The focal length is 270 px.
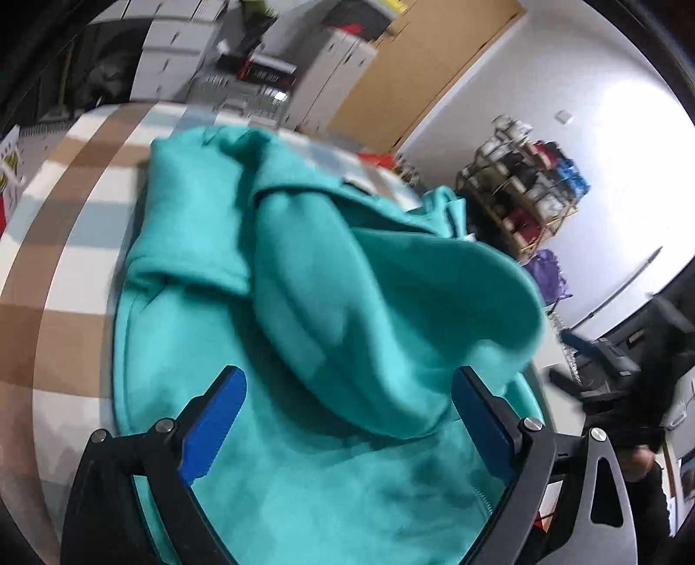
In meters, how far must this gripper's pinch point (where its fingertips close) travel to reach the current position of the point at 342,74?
1.404

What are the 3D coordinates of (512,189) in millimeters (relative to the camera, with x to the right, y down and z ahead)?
(841, -555, 1095)

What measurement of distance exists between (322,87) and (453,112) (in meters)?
1.215

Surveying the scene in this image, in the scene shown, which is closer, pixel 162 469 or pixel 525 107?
pixel 162 469

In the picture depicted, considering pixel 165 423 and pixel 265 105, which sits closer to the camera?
pixel 165 423

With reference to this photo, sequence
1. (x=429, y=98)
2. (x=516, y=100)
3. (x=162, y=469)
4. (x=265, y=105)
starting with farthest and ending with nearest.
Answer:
(x=429, y=98) → (x=516, y=100) → (x=265, y=105) → (x=162, y=469)

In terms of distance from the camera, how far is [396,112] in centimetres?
173.8

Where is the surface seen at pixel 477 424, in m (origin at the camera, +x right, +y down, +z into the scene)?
(0.048, 0.047, 0.083)

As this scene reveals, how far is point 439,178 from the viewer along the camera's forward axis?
1.781 metres

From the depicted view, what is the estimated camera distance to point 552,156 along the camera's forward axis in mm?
910

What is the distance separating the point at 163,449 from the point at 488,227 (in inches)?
60.66

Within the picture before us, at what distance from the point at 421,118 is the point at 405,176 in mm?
742

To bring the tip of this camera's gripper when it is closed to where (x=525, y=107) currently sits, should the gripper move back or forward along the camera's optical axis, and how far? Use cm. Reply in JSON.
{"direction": "forward", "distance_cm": 98.4}

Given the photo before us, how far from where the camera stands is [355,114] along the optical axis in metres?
1.669

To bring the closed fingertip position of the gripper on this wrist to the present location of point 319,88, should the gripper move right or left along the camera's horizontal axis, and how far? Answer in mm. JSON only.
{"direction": "left", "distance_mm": 136}

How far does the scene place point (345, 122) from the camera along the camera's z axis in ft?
5.624

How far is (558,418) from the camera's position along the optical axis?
324 mm

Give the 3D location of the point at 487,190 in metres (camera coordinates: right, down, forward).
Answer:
(0.769, -0.594, 1.243)

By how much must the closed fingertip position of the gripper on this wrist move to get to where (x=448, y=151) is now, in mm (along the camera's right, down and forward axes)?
(761, -1138, 1565)

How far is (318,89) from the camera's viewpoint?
101.2cm

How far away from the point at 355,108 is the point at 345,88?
673 millimetres

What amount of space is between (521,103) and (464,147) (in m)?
0.583

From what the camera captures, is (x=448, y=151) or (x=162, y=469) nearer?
(x=162, y=469)

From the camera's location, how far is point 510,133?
3.382 feet

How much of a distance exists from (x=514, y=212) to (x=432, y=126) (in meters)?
1.195

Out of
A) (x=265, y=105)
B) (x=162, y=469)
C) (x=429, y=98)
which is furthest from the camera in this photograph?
(x=429, y=98)

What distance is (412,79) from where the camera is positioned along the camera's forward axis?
4.784ft
